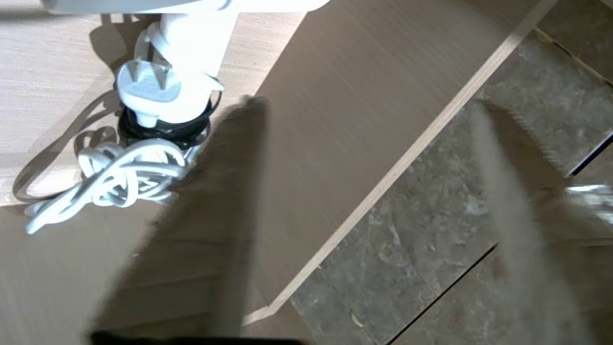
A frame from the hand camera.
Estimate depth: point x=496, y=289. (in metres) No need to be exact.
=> 0.35 metres.
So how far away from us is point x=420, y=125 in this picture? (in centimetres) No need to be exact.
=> 24 centimetres.
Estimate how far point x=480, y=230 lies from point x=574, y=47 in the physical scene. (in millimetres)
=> 149 millimetres.
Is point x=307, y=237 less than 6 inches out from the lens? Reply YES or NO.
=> NO.
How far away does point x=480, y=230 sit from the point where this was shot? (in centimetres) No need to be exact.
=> 35 centimetres.
